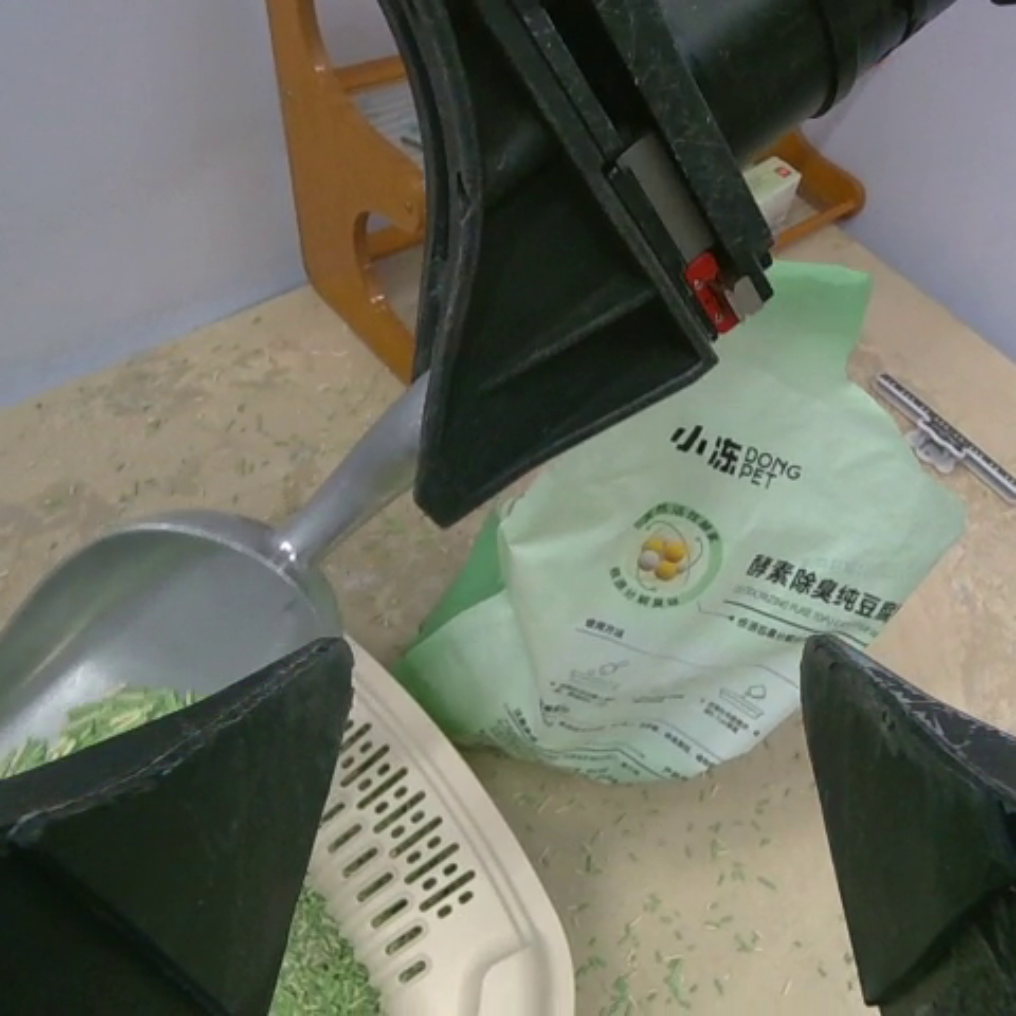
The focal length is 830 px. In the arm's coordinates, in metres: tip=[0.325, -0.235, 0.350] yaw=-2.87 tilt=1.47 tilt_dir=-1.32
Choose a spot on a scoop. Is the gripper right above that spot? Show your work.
Scoop: pixel (134, 610)
Going straight down, the gripper lands at: (508, 913)
Error right in the picture ≈ -0.117 m
Error up in the picture ≈ 0.049 m
Picture right, in the arm's axes = (cos(yaw), sin(yaw)) = (cos(-2.87), sin(-2.87)) = (-0.963, -0.268)
Picture up, in the arm's axes = (-sin(yaw), cos(yaw)) = (0.268, -0.963)
Move = error right × picture right + error up × picture up = -0.117 × (-0.963, -0.268) + 0.049 × (0.268, -0.963) = (0.126, -0.016) m
Target = tip + move = (0.325, -0.235) + (0.126, -0.016) = (0.451, -0.251) m
Distance to move = √(0.126² + (-0.016)²) = 0.127 m
Lined up (within 0.02 m)? 0.127 ≥ 0.02, so no
